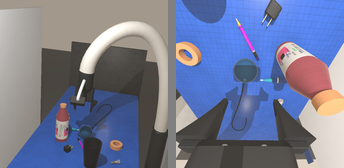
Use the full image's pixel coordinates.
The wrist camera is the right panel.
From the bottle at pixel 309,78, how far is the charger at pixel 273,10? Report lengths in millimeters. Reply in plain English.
distance from the bottle at pixel 309,78 to the charger at pixel 273,10 is roughly 152 mm
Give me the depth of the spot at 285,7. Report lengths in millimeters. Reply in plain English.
Relative to the camera, the spot at 285,7 sits at a depth of 180 mm.
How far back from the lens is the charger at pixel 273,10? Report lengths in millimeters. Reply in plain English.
Measured from the camera, the charger at pixel 273,10 is 164 mm away.
